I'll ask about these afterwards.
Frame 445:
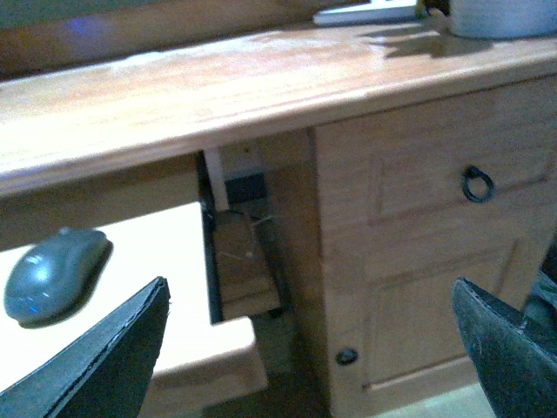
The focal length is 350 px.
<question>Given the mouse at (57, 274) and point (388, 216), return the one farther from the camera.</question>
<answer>point (388, 216)</answer>
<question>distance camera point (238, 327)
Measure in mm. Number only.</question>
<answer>195</answer>
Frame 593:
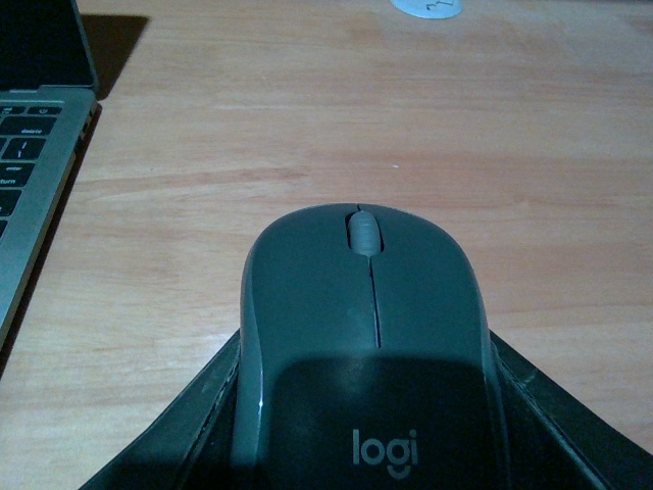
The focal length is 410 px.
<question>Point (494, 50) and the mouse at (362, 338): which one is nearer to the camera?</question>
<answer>mouse at (362, 338)</answer>
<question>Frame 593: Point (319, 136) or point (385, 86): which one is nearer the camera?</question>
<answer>point (319, 136)</answer>
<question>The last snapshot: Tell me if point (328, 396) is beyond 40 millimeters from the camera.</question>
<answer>yep</answer>
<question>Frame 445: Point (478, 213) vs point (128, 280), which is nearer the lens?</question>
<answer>point (128, 280)</answer>
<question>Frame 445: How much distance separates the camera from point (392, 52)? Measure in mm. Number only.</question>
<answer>422</answer>
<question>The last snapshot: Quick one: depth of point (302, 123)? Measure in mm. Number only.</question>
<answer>260</answer>
